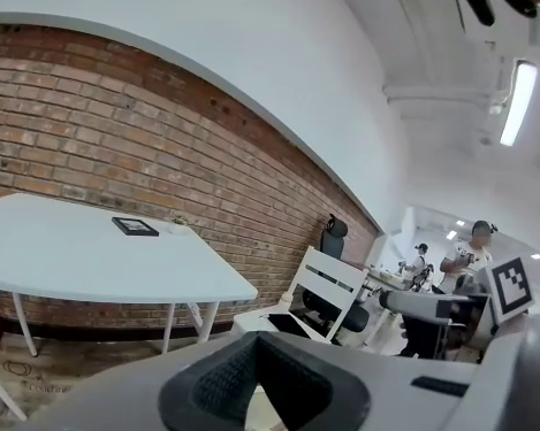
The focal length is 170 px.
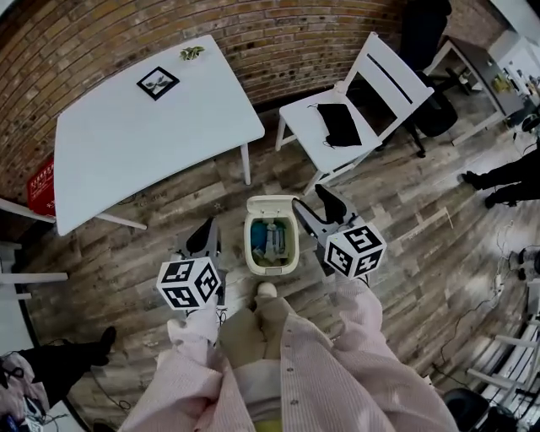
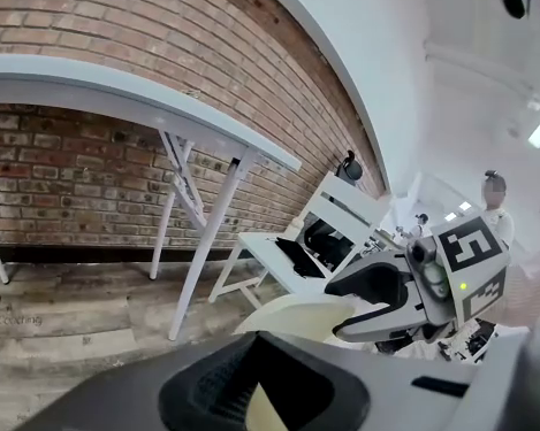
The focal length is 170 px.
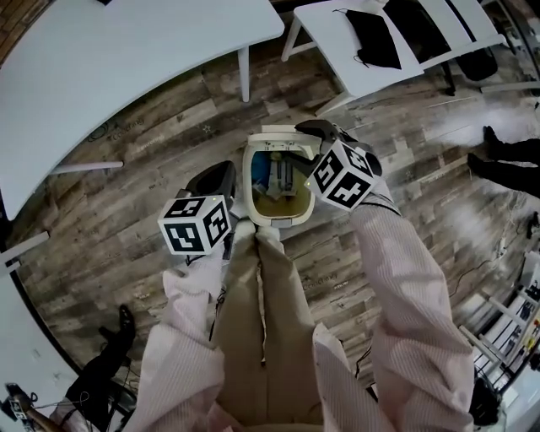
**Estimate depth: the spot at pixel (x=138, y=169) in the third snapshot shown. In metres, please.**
Roughly 0.574 m.

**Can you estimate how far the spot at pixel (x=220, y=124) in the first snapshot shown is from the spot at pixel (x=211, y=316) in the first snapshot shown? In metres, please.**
Roughly 0.829 m.

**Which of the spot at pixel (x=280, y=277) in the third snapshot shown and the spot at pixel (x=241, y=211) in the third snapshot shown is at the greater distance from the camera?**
The spot at pixel (x=241, y=211) in the third snapshot shown.

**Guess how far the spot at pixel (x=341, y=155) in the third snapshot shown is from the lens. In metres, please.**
Roughly 1.404 m.

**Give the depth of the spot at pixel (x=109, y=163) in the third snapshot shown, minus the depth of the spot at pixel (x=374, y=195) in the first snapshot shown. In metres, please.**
-1.388 m.

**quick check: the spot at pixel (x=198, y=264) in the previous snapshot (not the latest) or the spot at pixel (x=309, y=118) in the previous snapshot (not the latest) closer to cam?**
The spot at pixel (x=198, y=264) in the previous snapshot (not the latest).

